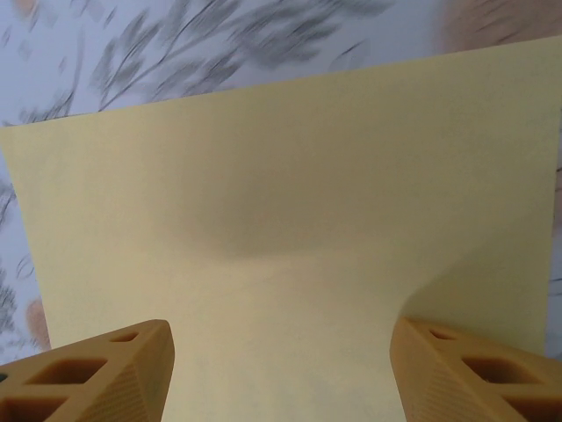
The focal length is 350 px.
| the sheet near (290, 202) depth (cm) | 10 |
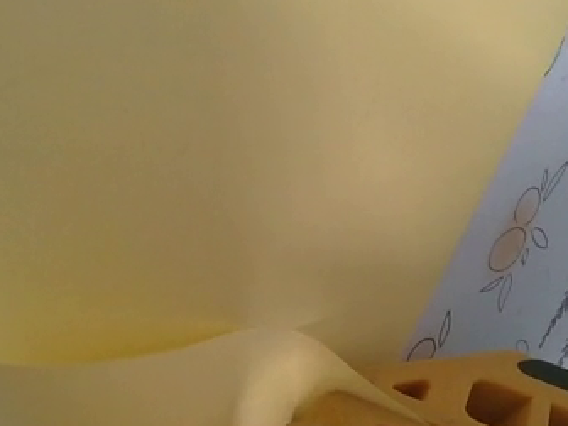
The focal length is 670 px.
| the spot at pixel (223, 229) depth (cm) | 9 |
